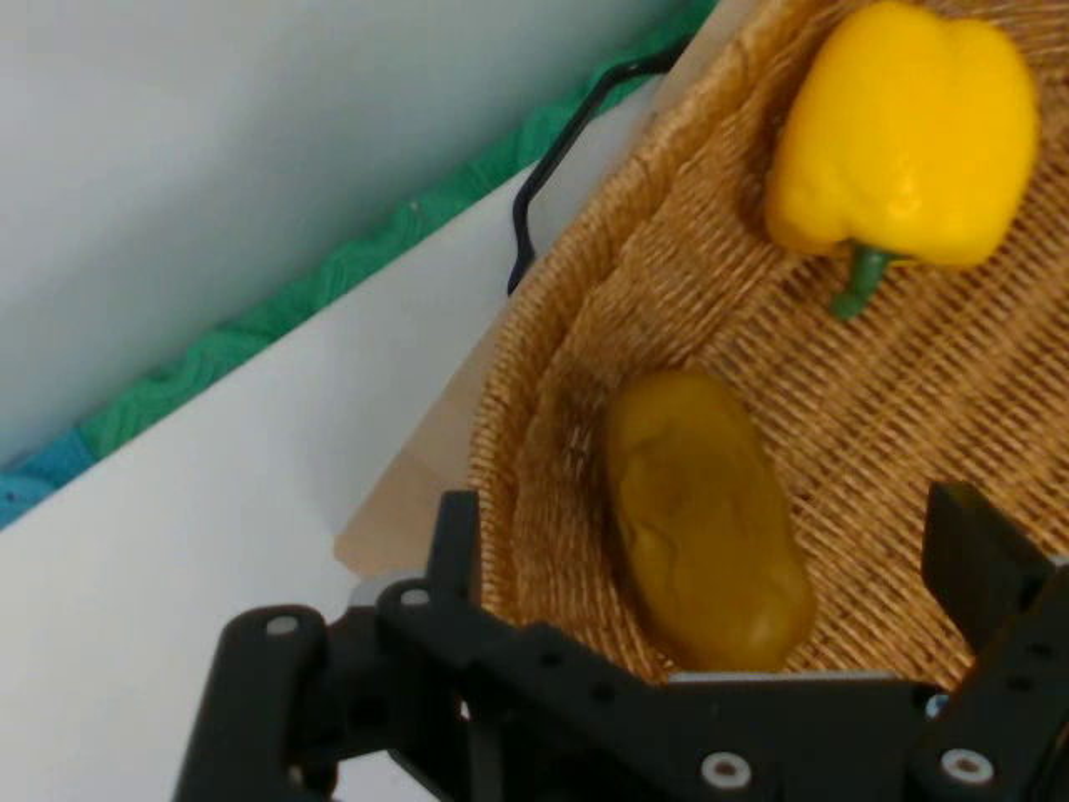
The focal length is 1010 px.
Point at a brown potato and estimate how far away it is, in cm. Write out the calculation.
Pixel: (700, 518)
Edge pixels: (616, 551), (786, 500)
Span in the image = sqrt((786 - 616)**2 + (551 - 500)**2) = 177 px
True span ~ 5.0 cm
Depth = focal length * true span / span in the image = 1010 * 5.0 / 177 = 28.5 cm
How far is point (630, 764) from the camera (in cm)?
9.5
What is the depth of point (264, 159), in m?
0.55
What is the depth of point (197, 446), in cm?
38.0
